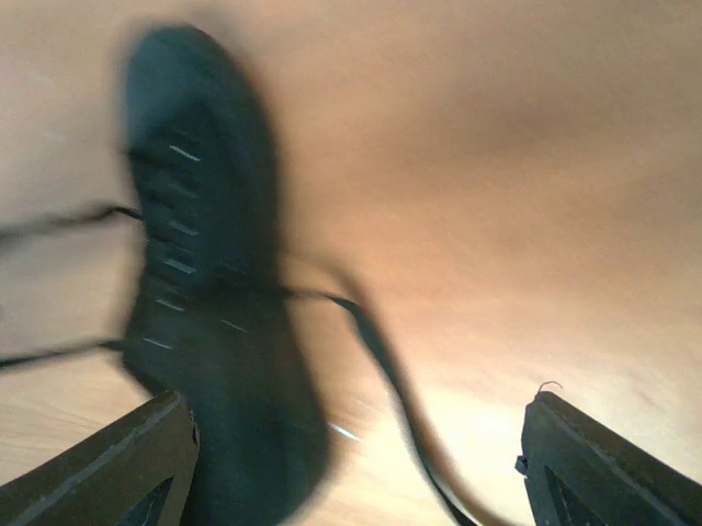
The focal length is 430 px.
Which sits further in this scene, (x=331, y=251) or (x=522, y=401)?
(x=331, y=251)

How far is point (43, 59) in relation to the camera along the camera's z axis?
0.295 m

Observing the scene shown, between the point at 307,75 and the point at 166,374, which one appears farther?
the point at 307,75

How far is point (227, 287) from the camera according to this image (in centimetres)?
18.5

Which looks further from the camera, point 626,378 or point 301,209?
point 301,209

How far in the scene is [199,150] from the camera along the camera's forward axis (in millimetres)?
185

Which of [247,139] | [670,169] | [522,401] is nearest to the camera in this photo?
[670,169]

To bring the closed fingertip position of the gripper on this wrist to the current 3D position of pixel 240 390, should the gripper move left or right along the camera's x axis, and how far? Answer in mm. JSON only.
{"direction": "left", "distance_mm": 48}

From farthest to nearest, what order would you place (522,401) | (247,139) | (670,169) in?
(247,139) → (522,401) → (670,169)

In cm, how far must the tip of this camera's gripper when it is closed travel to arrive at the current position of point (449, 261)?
10.0

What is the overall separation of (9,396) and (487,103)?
1.417 feet

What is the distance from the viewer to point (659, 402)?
5.95 inches

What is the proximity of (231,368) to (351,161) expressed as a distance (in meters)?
0.106

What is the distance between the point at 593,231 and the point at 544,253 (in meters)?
0.018

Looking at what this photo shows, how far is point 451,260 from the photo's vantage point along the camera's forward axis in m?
0.180

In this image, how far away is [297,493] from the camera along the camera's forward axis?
0.193 meters

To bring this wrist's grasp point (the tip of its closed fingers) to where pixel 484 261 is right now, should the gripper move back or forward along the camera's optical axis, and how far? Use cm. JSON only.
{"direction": "forward", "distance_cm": 7.9}

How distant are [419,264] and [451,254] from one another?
0.048 feet

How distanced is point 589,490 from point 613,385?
0.108 metres

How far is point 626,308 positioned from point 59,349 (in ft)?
1.193

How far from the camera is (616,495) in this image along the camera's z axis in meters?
0.060

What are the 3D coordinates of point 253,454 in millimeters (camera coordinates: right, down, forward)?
(-42, 82, 182)

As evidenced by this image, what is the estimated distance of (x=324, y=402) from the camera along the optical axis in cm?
21.6

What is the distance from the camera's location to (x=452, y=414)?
0.611 feet

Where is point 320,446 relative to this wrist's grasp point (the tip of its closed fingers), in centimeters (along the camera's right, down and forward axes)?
(-1.6, 5.5, 11.1)

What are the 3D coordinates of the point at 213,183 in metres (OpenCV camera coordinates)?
(-0.060, -0.034, 0.185)

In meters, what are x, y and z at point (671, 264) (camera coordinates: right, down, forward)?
(0.110, 0.001, 0.146)
